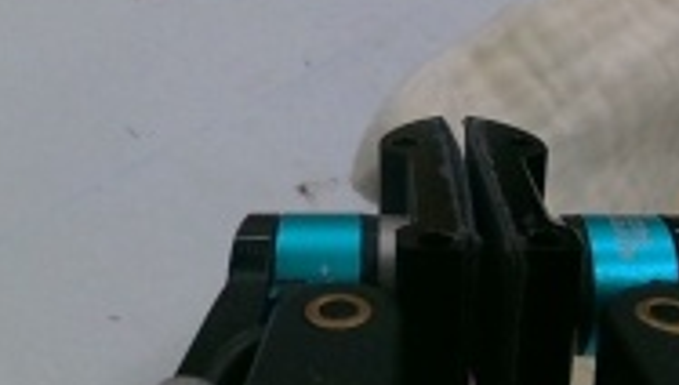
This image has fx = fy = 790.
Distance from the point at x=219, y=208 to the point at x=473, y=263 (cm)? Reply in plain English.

It comes to 16 cm.

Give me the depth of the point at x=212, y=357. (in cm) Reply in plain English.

Close to 8 cm.

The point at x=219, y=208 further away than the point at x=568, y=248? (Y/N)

Y

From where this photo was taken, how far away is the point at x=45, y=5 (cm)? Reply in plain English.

Maybe 29 cm.

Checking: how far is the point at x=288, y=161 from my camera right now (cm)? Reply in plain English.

Somewhere near 24 cm.

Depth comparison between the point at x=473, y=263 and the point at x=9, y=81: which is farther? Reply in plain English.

The point at x=9, y=81 is further away.

